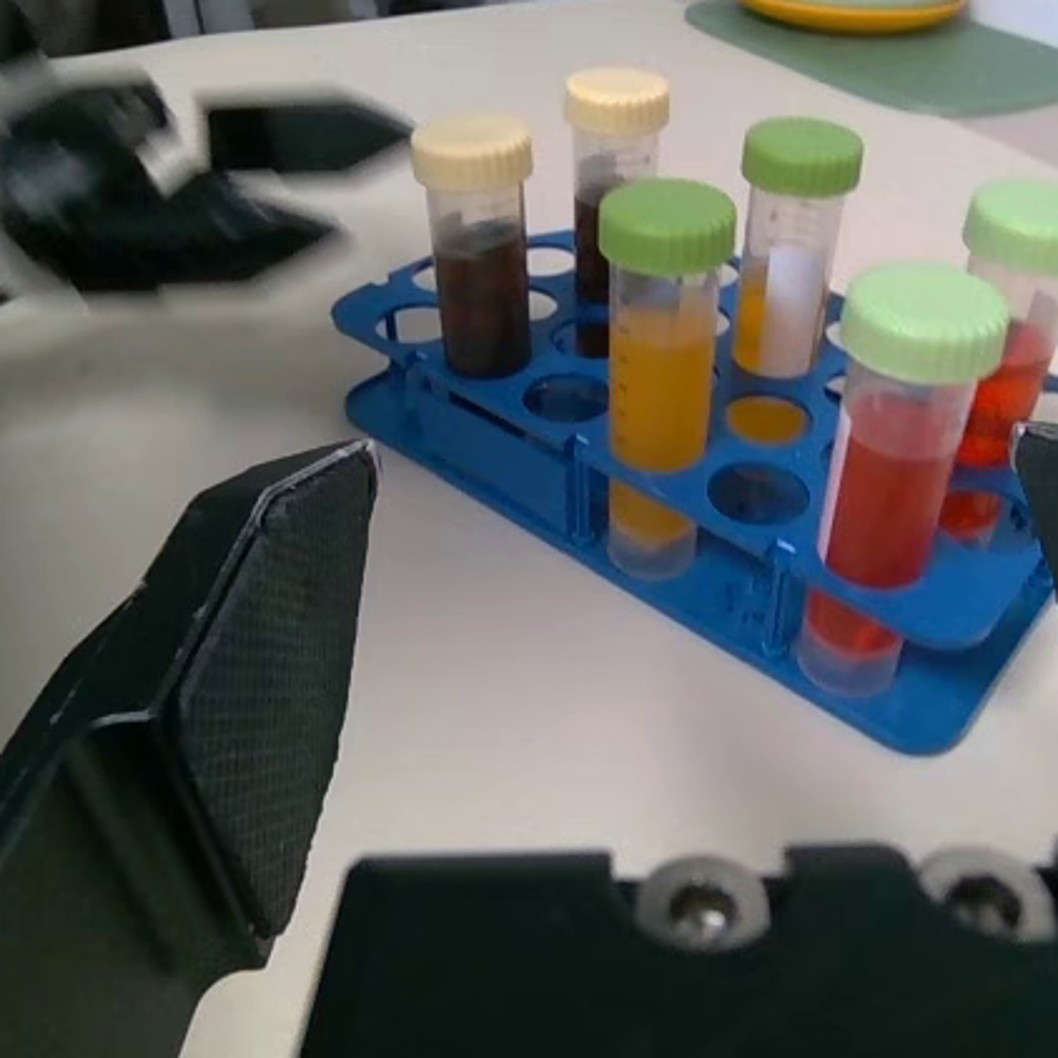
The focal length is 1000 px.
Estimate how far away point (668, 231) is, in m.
0.241
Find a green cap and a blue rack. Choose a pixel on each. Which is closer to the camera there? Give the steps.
Green cap: pixel (926, 324), depth ≈ 20.7 cm
Blue rack: pixel (520, 442), depth ≈ 31.2 cm
Depths: 20.7 < 31.2
Closer: green cap
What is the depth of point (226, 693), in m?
0.067
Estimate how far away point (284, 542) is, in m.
0.078
